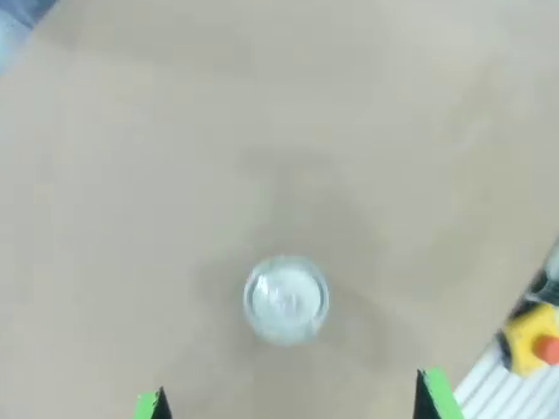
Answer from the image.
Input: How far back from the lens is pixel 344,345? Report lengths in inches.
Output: 16.5 inches.
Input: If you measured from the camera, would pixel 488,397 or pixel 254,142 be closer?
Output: Pixel 254,142.
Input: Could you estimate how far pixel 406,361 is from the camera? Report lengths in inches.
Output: 16.5 inches.
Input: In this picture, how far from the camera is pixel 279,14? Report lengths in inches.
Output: 17.2 inches.
